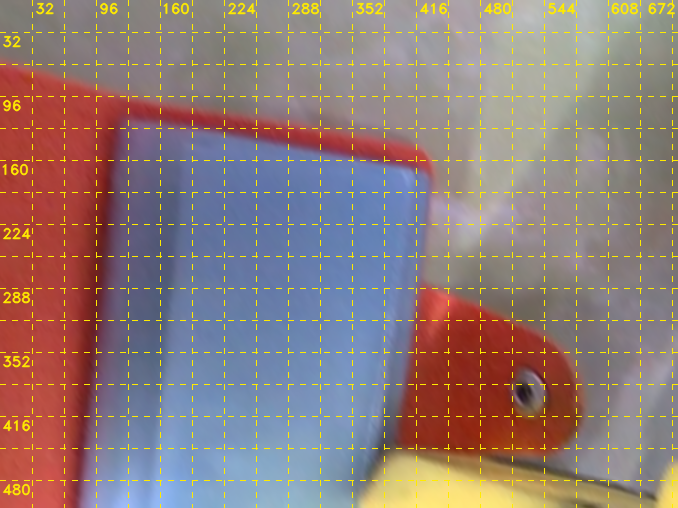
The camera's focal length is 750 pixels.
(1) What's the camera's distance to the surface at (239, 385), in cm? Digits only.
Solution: 12.1
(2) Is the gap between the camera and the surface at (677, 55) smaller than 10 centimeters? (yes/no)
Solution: No
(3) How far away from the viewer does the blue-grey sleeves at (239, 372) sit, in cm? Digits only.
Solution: 12.1
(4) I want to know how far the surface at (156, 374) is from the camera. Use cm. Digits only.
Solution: 11.1
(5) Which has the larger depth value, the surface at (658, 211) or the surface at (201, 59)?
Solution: surface at (658, 211)
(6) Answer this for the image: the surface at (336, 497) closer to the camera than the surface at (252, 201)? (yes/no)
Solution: No
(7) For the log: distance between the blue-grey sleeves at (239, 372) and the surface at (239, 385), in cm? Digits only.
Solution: 0.2
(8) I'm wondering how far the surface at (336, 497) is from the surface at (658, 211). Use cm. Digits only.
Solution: 14.1
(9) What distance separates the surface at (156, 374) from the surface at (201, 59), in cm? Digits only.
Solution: 5.9
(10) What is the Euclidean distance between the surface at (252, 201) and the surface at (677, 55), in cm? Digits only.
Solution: 16.9
